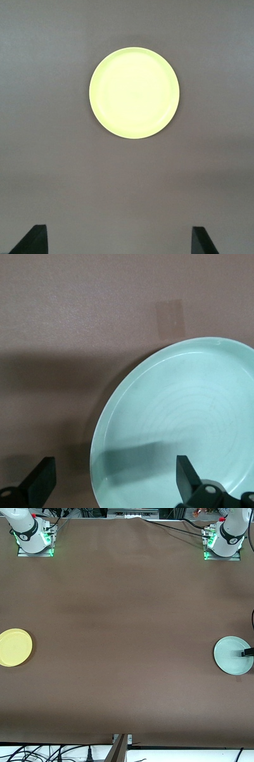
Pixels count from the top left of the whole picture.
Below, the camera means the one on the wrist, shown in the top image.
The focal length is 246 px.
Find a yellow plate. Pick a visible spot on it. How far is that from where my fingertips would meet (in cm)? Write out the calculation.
Where the fingertips would meet: at (122, 232), depth ≈ 16.4 cm
Yellow plate: at (135, 92), depth ≈ 51.7 cm
Forward = object depth - fingertip depth = 51.7 - 16.4 = 35.3 cm
Right of the fingertips ≈ 0.4 cm
Down from the fingertips ≈ -16.8 cm
Distance = sqrt(forward^2 + right^2 + down^2) = sqrt(35.3^2 + 0.4^2 + (-16.8)^2) = 39.1 cm
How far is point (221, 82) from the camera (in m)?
0.514
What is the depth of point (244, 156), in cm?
54.9
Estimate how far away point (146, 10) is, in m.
0.484
